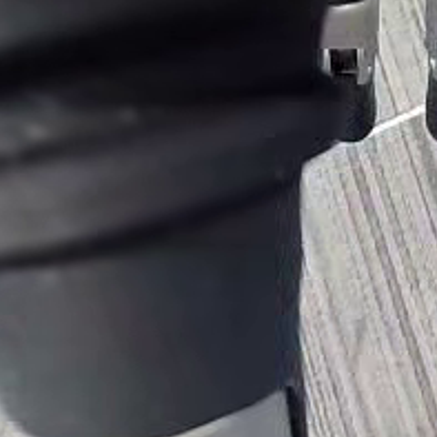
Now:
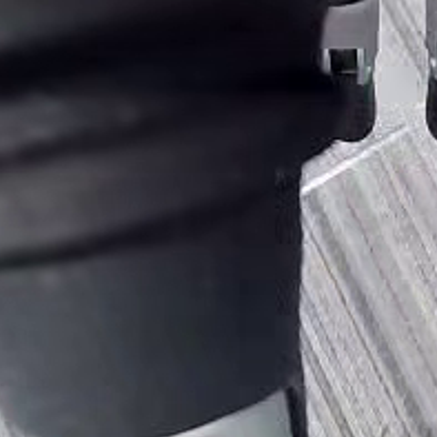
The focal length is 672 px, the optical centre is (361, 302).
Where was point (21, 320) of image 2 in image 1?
on the gripper
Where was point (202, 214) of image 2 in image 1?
on the gripper
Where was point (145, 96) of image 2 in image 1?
on the gripper
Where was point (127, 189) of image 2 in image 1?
on the gripper
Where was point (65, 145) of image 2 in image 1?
on the gripper
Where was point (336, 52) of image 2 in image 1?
on the gripper
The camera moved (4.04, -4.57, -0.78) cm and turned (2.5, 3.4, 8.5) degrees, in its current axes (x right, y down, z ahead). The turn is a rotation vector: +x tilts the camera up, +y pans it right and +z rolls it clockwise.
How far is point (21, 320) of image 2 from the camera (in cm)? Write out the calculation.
Match in image 1: it moves with the camera, so can't triangulate
Depth ~ 5.1 cm
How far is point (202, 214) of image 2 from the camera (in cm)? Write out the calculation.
Match in image 1: it moves with the camera, so can't triangulate
Depth ~ 5.0 cm
